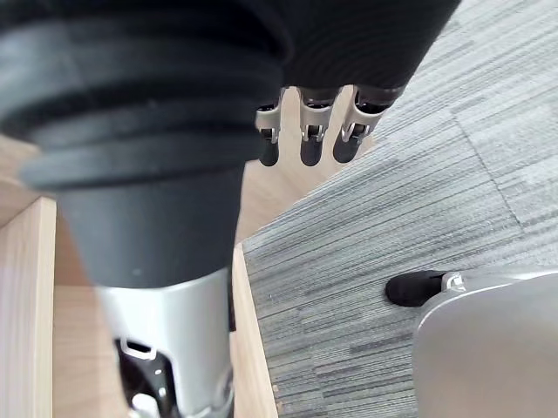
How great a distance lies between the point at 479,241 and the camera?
1.645ft

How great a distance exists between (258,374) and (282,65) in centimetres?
67.4

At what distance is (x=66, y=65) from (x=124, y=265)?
0.042 meters

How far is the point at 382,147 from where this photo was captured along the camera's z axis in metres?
0.638

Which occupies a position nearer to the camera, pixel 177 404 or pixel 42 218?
pixel 177 404

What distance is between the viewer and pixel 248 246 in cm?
75.3

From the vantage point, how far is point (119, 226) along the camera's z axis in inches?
2.38

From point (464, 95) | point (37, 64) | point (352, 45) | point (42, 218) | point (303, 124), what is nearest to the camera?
point (37, 64)

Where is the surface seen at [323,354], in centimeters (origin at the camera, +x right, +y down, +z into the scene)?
(11.8, 30.2, 58.7)

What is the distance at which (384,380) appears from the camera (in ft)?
1.708

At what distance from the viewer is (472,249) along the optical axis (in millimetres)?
504

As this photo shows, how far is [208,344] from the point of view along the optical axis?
74mm

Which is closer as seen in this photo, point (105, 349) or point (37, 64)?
point (37, 64)

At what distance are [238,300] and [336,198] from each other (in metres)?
0.360

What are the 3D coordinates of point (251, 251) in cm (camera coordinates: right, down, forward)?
(-5.4, 8.9, 74.6)

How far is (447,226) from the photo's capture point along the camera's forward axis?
0.533 meters

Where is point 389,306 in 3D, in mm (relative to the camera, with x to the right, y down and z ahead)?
(249, 182, 548)

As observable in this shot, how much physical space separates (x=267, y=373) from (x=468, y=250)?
516 millimetres

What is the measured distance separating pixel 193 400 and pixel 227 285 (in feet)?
0.107

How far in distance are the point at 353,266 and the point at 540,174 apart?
39.0 centimetres

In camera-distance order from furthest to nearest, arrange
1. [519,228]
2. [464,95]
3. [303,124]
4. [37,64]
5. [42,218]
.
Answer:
1. [464,95]
2. [519,228]
3. [42,218]
4. [303,124]
5. [37,64]

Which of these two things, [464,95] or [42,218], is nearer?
[42,218]

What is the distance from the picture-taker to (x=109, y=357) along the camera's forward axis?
0.396 m
